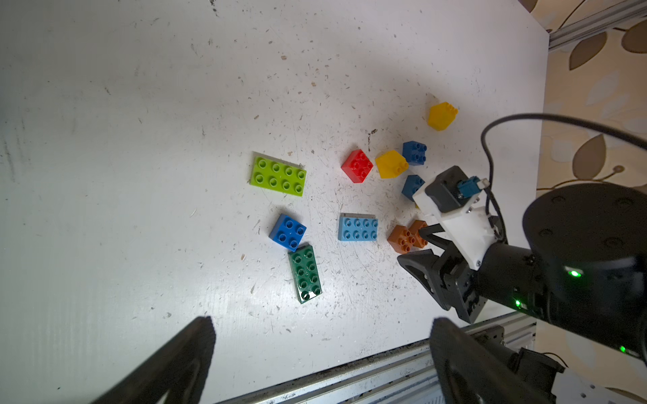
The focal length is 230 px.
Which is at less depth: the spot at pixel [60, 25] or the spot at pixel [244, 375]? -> Pretty sure it's the spot at pixel [60, 25].
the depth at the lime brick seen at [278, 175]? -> Looks like 264 millimetres.
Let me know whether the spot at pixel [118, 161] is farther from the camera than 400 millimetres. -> no
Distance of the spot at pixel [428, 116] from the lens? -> That's 397 millimetres.
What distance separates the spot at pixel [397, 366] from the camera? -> 383 millimetres, roughly.
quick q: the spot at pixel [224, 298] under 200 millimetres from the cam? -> no
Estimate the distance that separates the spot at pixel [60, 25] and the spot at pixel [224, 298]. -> Estimated: 267 millimetres.
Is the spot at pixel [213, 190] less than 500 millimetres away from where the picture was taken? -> yes
